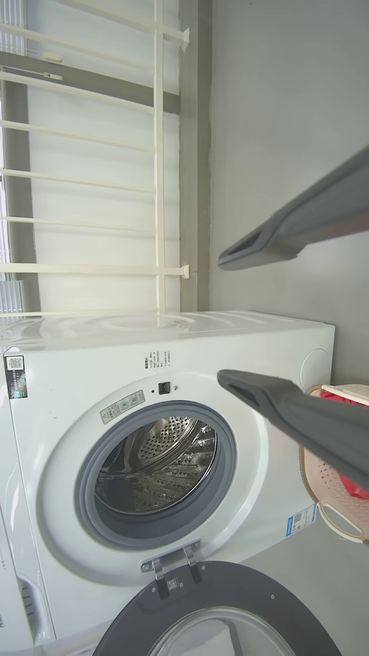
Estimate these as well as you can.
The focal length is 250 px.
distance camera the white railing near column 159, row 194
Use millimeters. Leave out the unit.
1293
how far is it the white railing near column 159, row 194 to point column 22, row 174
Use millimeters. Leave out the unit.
603
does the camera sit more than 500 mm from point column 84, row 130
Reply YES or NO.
YES
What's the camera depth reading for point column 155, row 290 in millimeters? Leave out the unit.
1463
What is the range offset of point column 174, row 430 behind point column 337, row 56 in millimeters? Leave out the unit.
342
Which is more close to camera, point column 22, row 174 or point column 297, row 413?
point column 297, row 413
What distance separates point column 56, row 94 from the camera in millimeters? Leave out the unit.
1143
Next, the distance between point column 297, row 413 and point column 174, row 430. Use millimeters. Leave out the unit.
932
